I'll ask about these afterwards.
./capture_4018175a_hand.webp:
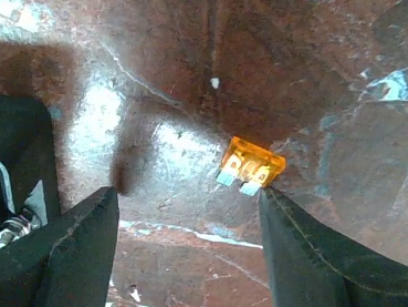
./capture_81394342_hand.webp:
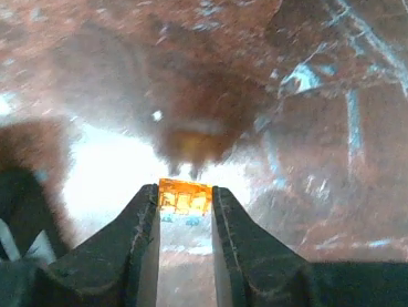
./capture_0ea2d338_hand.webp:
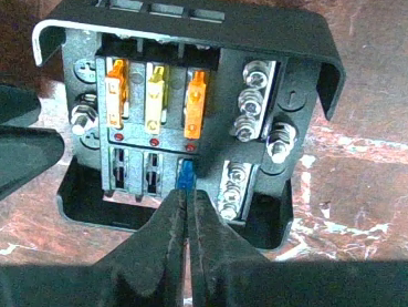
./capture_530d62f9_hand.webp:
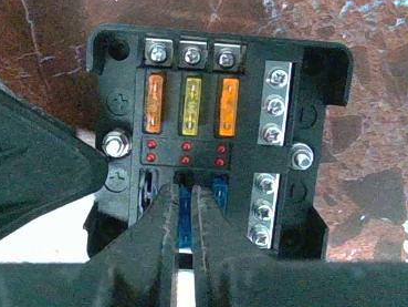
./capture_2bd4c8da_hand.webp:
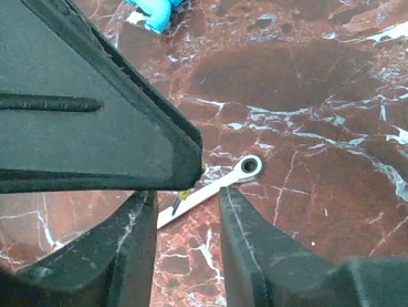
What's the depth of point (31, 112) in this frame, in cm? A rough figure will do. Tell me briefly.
It's about 12 centimeters away.

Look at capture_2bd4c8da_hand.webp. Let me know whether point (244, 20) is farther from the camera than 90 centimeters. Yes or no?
No.

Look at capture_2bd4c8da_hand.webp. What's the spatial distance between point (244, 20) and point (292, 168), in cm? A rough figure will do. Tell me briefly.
approx 18 centimeters

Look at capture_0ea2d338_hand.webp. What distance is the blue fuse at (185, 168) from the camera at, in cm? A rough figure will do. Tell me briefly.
The camera is 15 centimeters from the blue fuse at (185, 168).

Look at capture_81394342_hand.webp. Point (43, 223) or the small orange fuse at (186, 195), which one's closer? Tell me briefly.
the small orange fuse at (186, 195)

